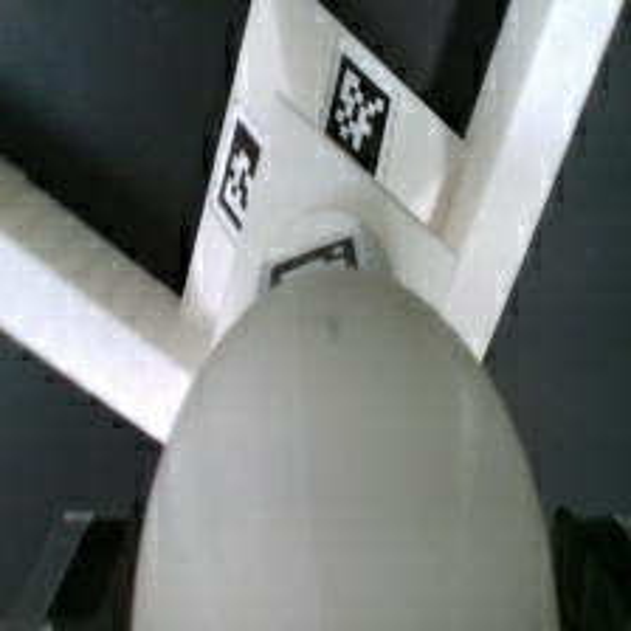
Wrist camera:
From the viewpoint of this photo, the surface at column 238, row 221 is 7.0 in away.
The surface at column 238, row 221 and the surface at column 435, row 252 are 3.2 in apart.
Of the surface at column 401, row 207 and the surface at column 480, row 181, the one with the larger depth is the surface at column 480, row 181.
